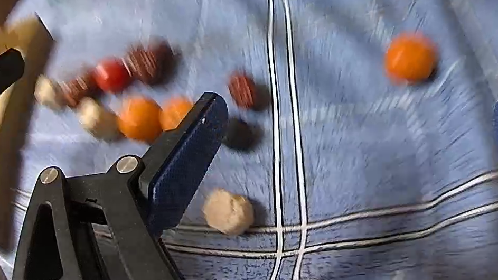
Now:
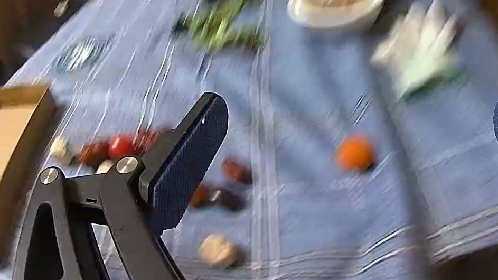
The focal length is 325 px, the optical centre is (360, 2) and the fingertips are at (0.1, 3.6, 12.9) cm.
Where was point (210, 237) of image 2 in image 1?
[218, 192]
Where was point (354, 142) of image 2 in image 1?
[406, 41]
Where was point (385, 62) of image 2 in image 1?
out of view
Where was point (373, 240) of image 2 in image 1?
[438, 188]
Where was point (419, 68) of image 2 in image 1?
out of view
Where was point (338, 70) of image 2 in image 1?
out of view
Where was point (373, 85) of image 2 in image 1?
out of view
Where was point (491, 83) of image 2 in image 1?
out of view
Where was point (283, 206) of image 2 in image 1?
[313, 140]
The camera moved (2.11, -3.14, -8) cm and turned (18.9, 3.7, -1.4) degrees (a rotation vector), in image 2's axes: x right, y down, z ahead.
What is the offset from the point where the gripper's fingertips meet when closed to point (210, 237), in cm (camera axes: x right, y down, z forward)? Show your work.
Same point in image 1: (218, 192)
Lens distortion: too large to triangulate
Depth ≈ 17.8 cm
Right of the camera ≈ -11.3 cm
Down from the camera ≈ 17.8 cm
Offset = (right, down, depth) − fingertips = (-11.3, 17.8, 17.8) − (0.1, 3.6, 12.9) = (-11.4, 14.2, 4.9) cm
Between the fingers? no
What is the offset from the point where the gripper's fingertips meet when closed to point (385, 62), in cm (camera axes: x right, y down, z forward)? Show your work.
Same point in image 1: out of view, so can't triangulate
Depth ≈ 38.1 cm
Right of the camera = (x − centre x) × depth ÷ focal length = (385 − 360) × 38.1 ÷ 325 = 2.9 cm
Down from the camera = (y − centre y) × depth ÷ focal length = (62 − 2) × 38.1 ÷ 325 = 7.0 cm
Offset = (right, down, depth) − fingertips = (2.9, 7.0, 38.1) − (0.1, 3.6, 12.9) = (2.8, 3.4, 25.2) cm
Between the fingers? no
